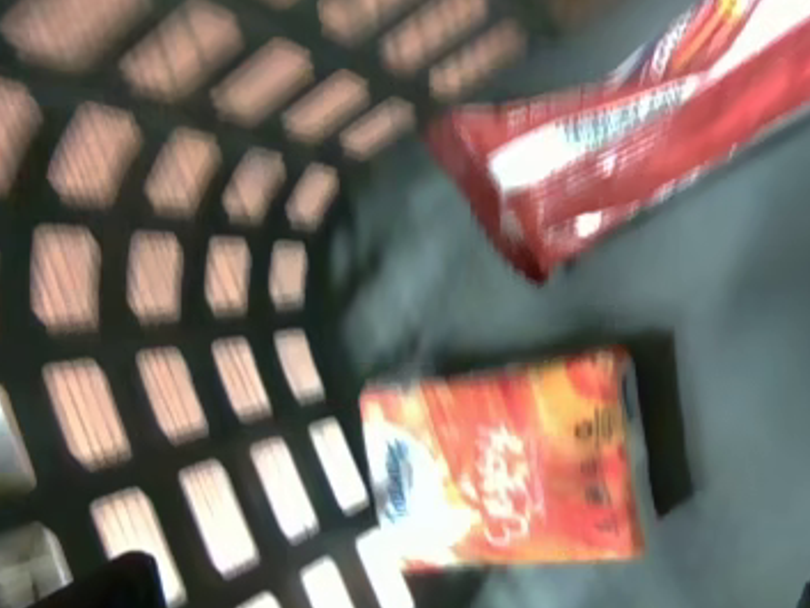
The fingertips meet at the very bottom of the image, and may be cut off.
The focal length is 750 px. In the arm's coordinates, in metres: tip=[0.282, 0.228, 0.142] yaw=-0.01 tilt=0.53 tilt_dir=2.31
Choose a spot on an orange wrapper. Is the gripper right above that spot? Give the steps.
Orange wrapper: at (503, 448)
Spot straight below the gripper: (616, 450)
Error right in the image ≈ -0.028 m
Error up in the image ≈ -0.001 m
Image right, in the arm's axes = (cos(yaw), sin(yaw)) = (cos(-0.01), sin(-0.01)) = (1.000, -0.010)
Image up, in the arm's axes = (-sin(yaw), cos(yaw)) = (0.010, 1.000)
Move = error right · image right + error up · image up = -0.028 · (1.000, -0.010) + (-0.001) · (0.010, 1.000) = (-0.028, -0.001) m
Target = tip + move = (0.282, 0.228) + (-0.028, -0.001) = (0.254, 0.227) m
Distance to move = √((-0.028)² + (-0.001)²) = 0.028 m
Lined up (within 0.02 m)? 0.028 ≥ 0.02, so no
